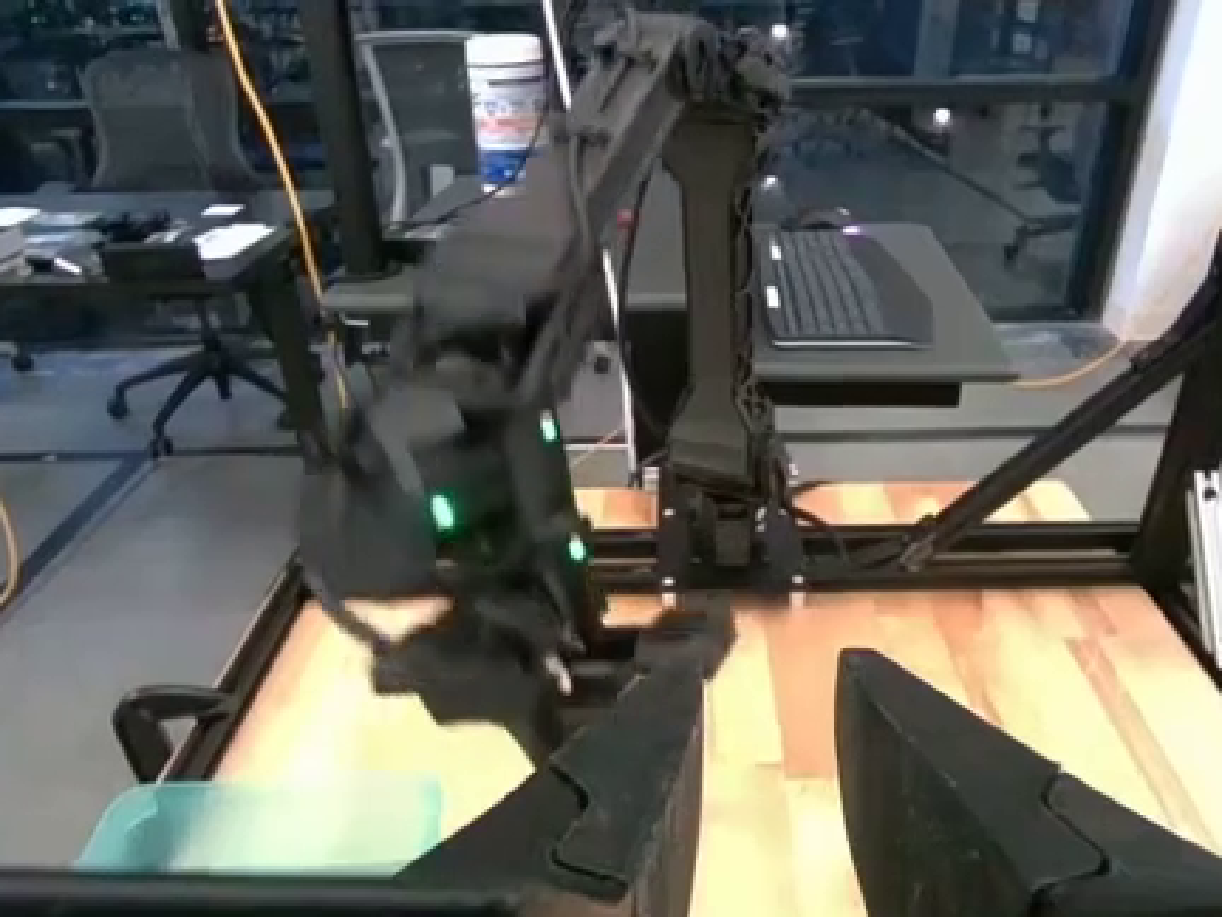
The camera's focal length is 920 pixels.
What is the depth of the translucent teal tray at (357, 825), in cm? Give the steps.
Physical span ≈ 18.5 cm
Edges: (97, 825), (439, 825)
Apparent span = 439 - 97 = 342 px
Depth = focal length * physical span / apparent span = 920 * 18.5 / 342 = 49.8 cm
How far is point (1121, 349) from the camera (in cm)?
351.4
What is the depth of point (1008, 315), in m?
3.839
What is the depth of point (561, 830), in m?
0.062
